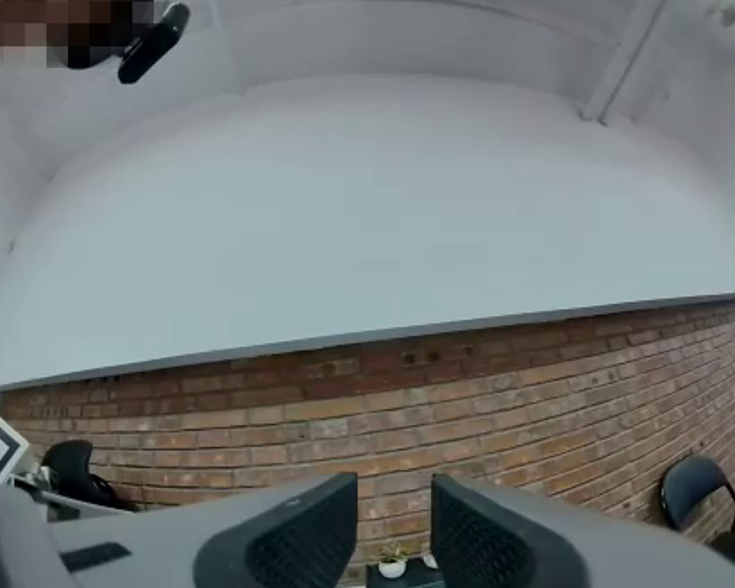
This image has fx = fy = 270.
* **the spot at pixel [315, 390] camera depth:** 31 in.
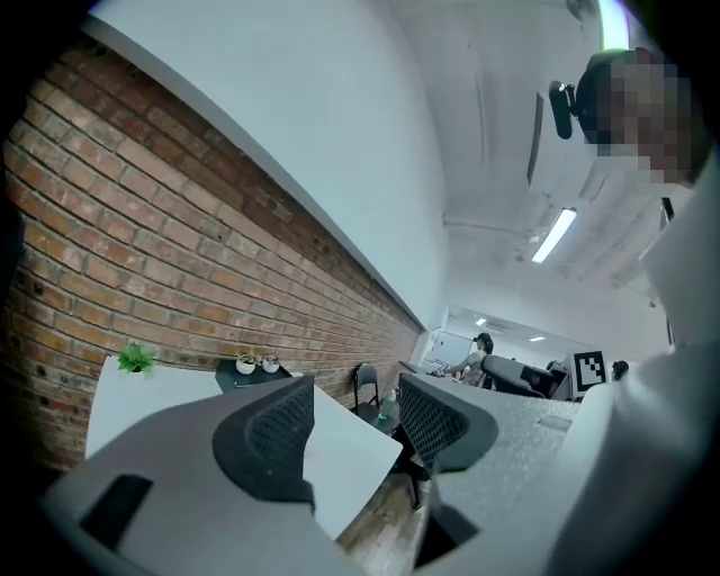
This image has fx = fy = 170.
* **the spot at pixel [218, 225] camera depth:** 16 in.
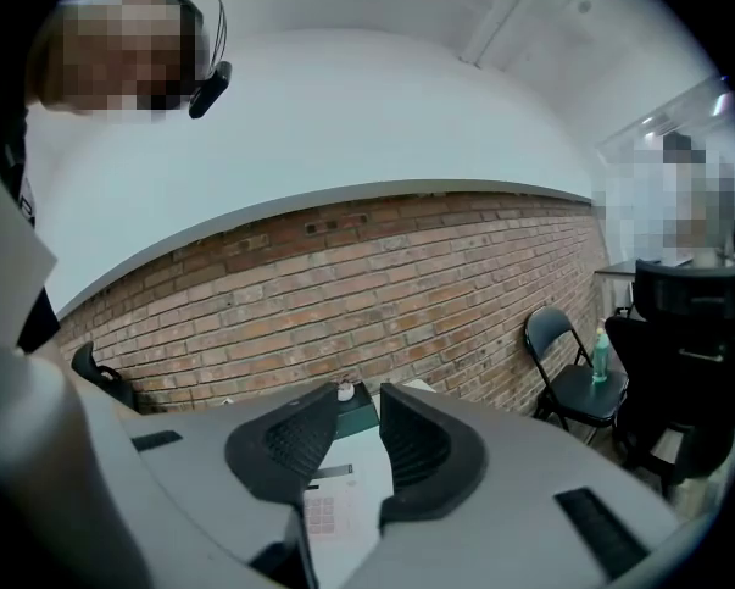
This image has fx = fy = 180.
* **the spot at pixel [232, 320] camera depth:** 22 in.
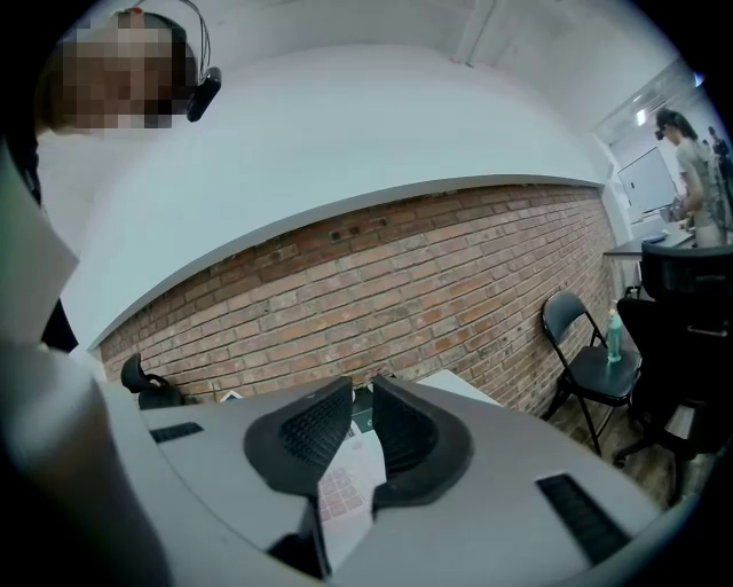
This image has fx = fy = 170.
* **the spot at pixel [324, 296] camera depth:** 25 in.
